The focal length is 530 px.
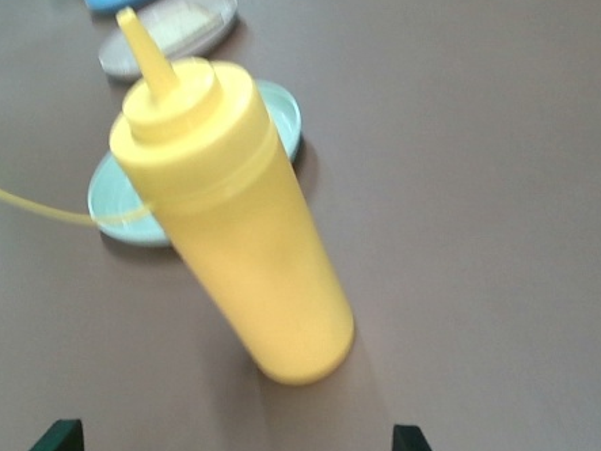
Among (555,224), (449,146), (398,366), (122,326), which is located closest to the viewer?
(398,366)

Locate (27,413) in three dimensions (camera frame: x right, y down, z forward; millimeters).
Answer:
(-183, 126, 337)

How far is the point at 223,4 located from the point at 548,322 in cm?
59.8

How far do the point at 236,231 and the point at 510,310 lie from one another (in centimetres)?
16.3

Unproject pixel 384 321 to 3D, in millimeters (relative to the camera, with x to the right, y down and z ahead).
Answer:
(48, 55, 303)

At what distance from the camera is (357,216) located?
0.37 metres

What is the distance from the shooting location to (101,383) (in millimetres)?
336

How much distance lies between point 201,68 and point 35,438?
26.5 centimetres

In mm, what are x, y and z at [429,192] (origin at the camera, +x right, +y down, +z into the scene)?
(88, -22, 364)

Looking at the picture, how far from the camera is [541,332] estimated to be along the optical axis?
0.27 m

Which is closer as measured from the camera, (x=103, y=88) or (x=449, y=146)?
(x=449, y=146)

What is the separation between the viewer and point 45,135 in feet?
2.12

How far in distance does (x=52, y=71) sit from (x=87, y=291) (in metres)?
0.54

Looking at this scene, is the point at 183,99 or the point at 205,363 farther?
the point at 205,363

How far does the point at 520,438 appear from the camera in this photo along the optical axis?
237 millimetres

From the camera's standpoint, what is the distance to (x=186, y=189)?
18.9 cm

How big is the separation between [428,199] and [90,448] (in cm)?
26.7

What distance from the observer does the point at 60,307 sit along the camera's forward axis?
40.3 cm

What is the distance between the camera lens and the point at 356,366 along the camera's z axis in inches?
11.35

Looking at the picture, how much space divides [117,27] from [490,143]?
2.261ft

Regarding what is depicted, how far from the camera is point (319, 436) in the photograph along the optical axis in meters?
0.27

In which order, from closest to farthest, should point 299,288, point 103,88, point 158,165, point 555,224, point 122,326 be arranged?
1. point 158,165
2. point 299,288
3. point 555,224
4. point 122,326
5. point 103,88
